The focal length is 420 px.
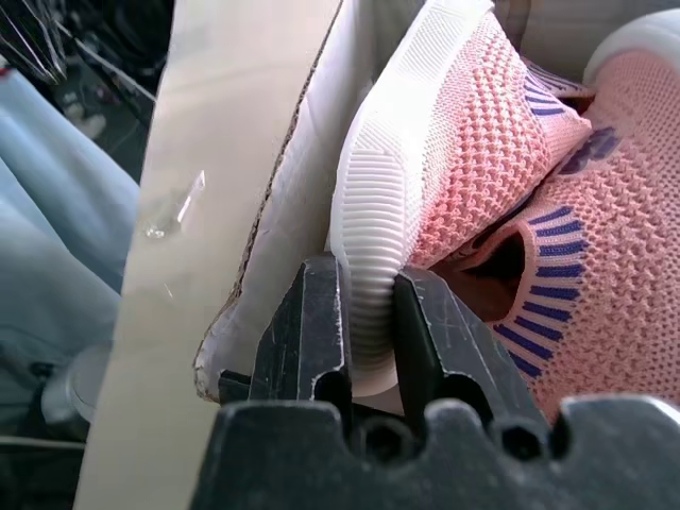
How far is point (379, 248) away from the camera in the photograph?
8.9cm

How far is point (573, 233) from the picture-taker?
4.50 inches

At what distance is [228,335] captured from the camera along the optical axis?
0.310ft

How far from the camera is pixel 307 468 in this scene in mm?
51

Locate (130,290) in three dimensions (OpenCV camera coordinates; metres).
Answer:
(-0.127, 0.022, 0.259)

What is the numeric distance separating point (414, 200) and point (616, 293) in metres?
0.054

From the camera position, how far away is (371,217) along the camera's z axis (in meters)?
0.090

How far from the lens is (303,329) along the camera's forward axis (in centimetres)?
6.8

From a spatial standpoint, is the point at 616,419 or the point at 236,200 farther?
the point at 236,200

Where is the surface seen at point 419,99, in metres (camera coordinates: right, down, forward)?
(0.022, -0.040, 0.109)

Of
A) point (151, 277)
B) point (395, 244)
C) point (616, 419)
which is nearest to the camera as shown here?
point (616, 419)

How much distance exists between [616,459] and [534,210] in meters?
0.089

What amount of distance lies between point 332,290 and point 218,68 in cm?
36.9

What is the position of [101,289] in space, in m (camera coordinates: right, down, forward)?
(-0.384, 0.058, 0.685)

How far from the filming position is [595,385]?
3.77 inches

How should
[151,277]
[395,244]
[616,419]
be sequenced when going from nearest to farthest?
1. [616,419]
2. [395,244]
3. [151,277]

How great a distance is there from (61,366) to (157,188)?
20.8 centimetres

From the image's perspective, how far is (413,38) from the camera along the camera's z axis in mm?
118

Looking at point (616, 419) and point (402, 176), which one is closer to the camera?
point (616, 419)

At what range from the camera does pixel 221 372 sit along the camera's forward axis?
90 millimetres

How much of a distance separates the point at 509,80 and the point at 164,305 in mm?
211

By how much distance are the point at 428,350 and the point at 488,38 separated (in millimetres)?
111

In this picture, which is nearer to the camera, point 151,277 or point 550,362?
point 550,362
